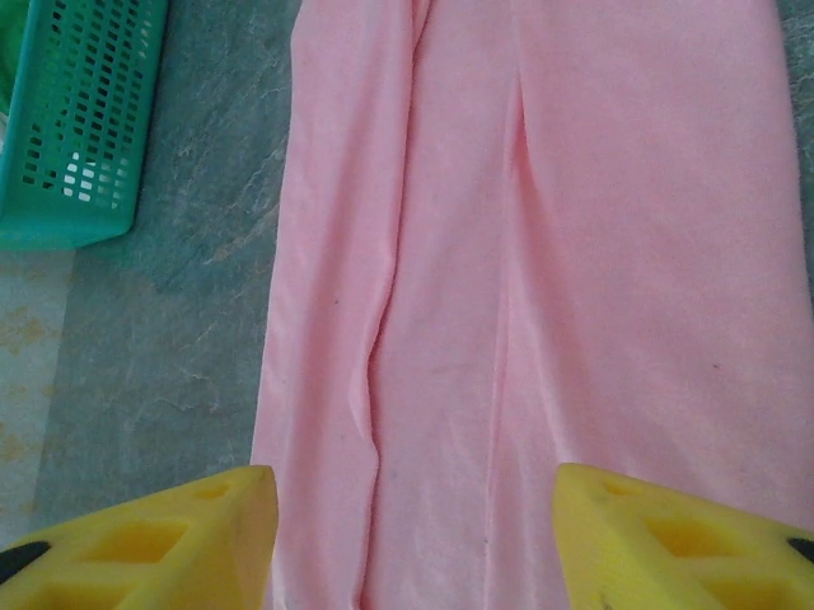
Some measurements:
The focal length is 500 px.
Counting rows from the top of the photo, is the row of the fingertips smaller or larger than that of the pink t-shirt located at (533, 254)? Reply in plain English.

The row number is larger for the fingertips.

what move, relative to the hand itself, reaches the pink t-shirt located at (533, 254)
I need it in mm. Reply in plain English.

42mm right, 11mm up and 94mm forward to get there.

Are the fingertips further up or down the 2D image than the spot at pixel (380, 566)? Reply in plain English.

In the 2D image, the fingertips appear further up.

